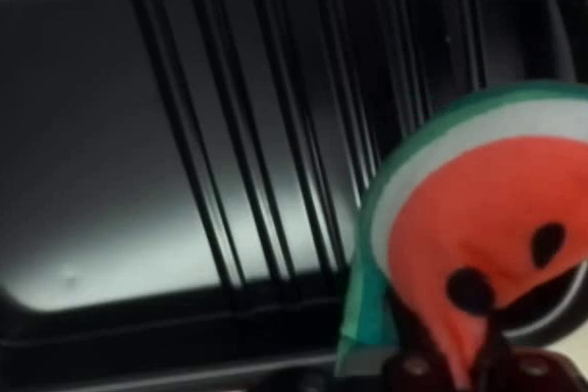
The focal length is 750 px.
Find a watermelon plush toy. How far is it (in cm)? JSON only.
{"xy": [522, 188], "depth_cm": 13.8}
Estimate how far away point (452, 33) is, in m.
0.212
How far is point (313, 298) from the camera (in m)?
0.257
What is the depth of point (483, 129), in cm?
13.9
